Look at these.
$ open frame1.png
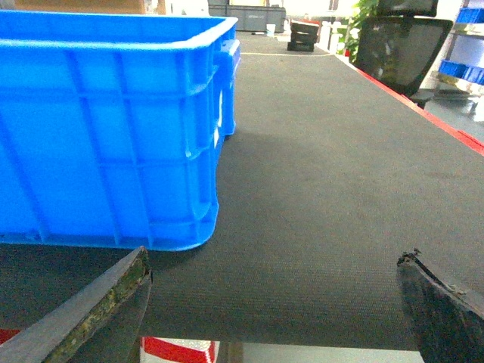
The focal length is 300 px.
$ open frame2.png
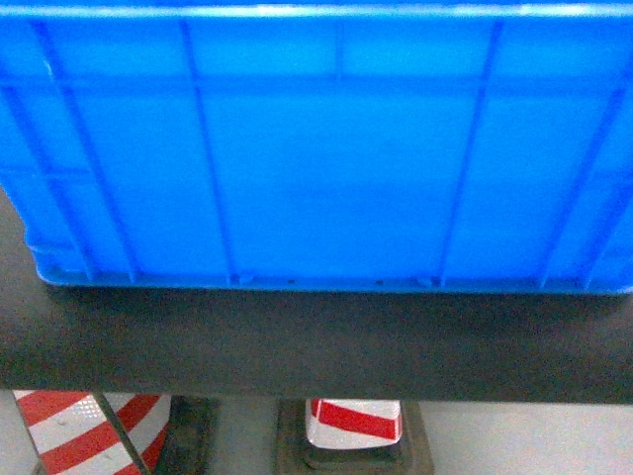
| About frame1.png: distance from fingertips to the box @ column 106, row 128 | 6.4 inches. |
